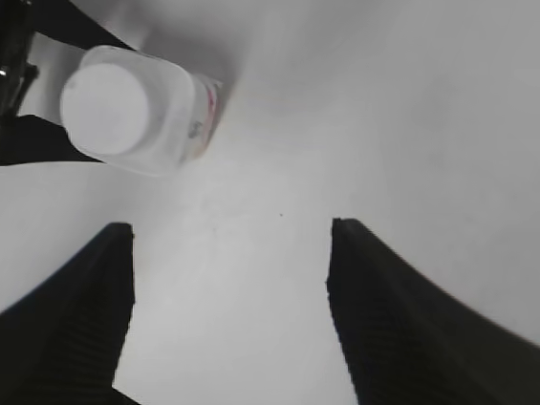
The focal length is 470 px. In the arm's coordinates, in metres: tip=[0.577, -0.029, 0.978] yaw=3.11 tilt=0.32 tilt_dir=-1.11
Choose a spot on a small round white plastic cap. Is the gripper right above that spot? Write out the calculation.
Small round white plastic cap: at (105, 111)
Spot straight below the gripper: (271, 154)
Gap right in the image ≈ -0.062 m
Gap up in the image ≈ 0.034 m
Image right, in the arm's axes = (cos(yaw), sin(yaw)) = (cos(3.11), sin(3.11)) = (-1.000, 0.032)
Image up, in the arm's axes = (-sin(yaw), cos(yaw)) = (-0.032, -1.000)
Move = gap right * image right + gap up * image up = -0.062 * (-1.000, 0.032) + 0.034 * (-0.032, -1.000) = (0.061, -0.036) m
New position = tip + move = (0.577, -0.029) + (0.061, -0.036) = (0.638, -0.065) m
Length of the move = sqrt(0.061^2 + (-0.036)^2) = 0.071 m
Lined up (within 0.02 m)? 0.071 >= 0.02, so no
